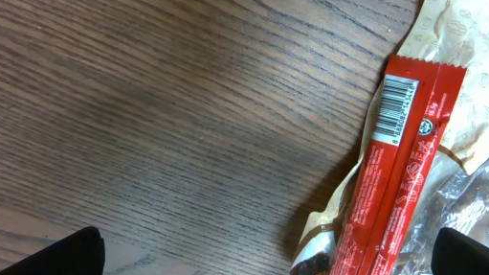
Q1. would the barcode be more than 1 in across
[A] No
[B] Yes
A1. [A] No

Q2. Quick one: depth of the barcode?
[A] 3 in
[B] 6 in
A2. [B] 6 in

